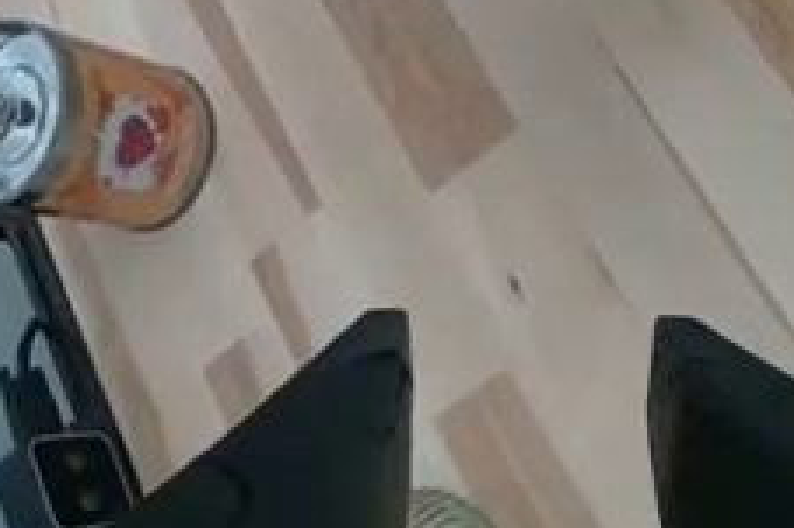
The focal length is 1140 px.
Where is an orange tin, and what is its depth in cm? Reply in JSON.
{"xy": [64, 131], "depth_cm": 44.2}
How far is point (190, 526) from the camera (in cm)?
6.5
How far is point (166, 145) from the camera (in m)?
0.483
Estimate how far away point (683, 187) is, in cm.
39.9
